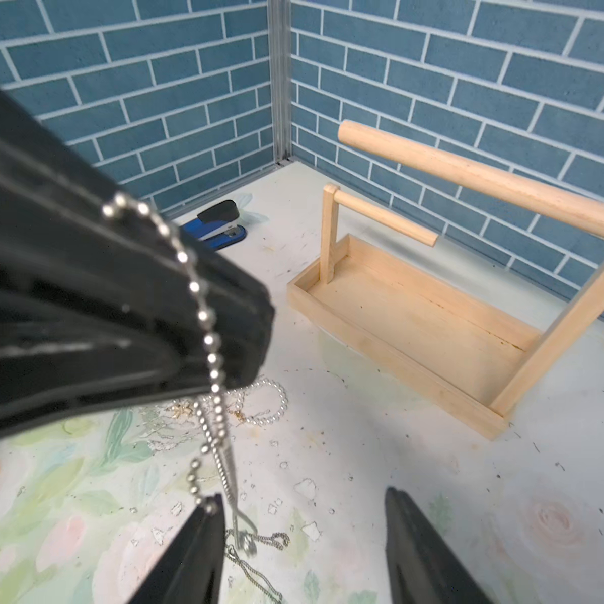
Is the pale wooden jewelry display stand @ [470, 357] less than 30in from the gripper's fingertips?
yes

